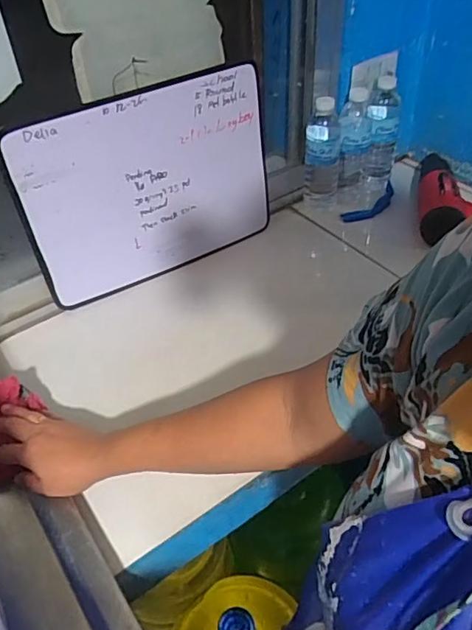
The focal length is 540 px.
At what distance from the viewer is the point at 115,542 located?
1.902ft

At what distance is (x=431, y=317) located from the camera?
0.288 meters

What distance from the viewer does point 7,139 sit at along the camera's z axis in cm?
67.2

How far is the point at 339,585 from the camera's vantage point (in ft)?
1.022

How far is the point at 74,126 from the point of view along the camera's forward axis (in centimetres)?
69.8

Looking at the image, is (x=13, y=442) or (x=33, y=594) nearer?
(x=33, y=594)

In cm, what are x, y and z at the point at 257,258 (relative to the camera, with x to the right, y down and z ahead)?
(3.7, -9.9, 93.9)

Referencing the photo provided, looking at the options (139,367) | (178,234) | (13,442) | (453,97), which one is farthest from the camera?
(453,97)

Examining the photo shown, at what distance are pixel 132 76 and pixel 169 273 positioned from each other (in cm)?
31.4

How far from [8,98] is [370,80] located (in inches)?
23.67

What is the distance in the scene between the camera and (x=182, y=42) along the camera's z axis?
76.0 centimetres

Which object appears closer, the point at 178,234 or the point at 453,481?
the point at 453,481

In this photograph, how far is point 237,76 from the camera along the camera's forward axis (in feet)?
2.607

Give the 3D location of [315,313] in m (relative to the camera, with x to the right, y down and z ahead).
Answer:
(0.123, -0.002, 0.835)

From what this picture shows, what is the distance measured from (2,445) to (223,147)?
0.530 meters

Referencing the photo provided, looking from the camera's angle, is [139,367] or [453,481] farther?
[139,367]

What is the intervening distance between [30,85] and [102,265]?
0.912 ft

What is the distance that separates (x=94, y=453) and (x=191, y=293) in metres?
0.390

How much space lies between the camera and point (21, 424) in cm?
60.4

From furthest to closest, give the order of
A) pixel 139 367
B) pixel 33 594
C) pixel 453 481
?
pixel 139 367 → pixel 33 594 → pixel 453 481

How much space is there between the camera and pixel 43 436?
583mm

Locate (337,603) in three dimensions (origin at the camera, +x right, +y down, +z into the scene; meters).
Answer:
(0.058, 0.166, 0.313)

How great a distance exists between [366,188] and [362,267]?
21.4 cm
